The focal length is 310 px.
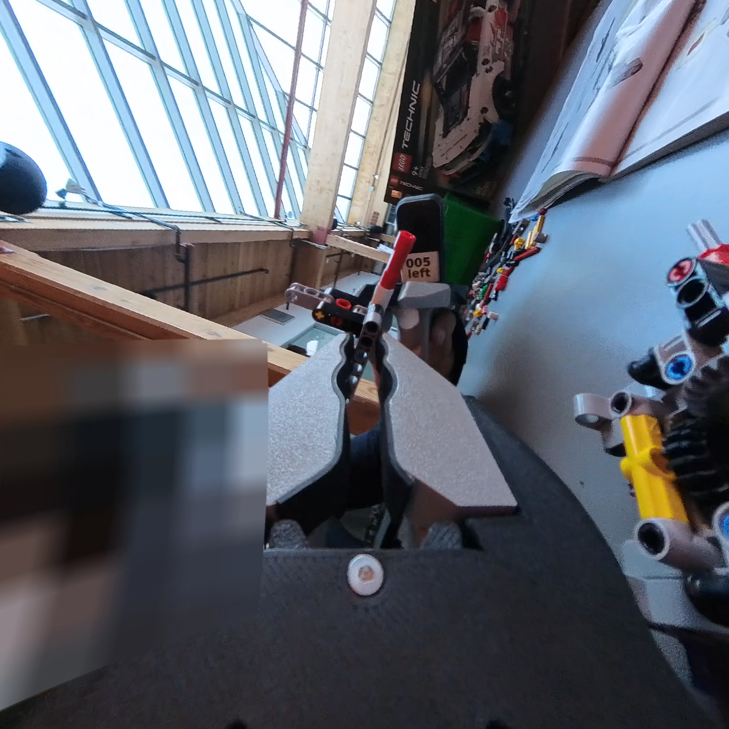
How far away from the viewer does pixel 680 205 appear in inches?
4.77

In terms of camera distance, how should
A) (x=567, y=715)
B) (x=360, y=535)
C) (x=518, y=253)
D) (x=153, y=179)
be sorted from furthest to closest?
(x=153, y=179) > (x=360, y=535) > (x=518, y=253) > (x=567, y=715)

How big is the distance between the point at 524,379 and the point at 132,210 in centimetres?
402.8

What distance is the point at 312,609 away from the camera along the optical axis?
46 millimetres

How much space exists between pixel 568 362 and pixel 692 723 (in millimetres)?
144

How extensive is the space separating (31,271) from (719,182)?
198.3 centimetres

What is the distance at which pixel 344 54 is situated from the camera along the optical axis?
14.690 ft

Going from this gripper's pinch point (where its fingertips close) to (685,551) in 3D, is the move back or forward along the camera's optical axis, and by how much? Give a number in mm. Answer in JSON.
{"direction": "back", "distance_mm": 96}

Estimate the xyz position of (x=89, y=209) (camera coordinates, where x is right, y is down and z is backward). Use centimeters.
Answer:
(-240.0, -135.7, -266.9)

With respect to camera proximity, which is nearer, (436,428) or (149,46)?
(436,428)

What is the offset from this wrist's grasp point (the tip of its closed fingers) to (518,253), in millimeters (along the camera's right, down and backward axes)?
(163, -103, -171)

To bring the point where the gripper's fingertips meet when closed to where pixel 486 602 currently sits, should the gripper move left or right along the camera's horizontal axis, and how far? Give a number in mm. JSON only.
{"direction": "right", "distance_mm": 19}

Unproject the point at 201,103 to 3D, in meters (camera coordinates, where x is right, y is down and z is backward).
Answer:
(-2.490, -3.995, -4.681)

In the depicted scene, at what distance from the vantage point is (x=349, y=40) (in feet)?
14.461

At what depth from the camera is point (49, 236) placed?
201.4 centimetres

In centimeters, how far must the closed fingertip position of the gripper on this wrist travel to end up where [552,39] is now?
68.5

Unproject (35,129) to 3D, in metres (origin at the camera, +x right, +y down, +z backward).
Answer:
(-3.007, -2.153, -2.799)

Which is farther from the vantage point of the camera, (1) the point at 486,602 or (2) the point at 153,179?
(2) the point at 153,179

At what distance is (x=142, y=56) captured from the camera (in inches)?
149.65

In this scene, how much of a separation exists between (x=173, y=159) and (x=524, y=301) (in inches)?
215.00

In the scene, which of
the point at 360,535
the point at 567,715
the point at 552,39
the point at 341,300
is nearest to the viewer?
the point at 567,715

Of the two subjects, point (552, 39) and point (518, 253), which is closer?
point (518, 253)

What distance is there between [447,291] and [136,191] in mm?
4822

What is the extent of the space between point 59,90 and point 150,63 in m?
1.520

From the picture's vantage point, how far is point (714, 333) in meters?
0.063

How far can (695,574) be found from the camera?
0.174 ft

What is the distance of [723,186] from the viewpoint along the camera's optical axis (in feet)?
0.342
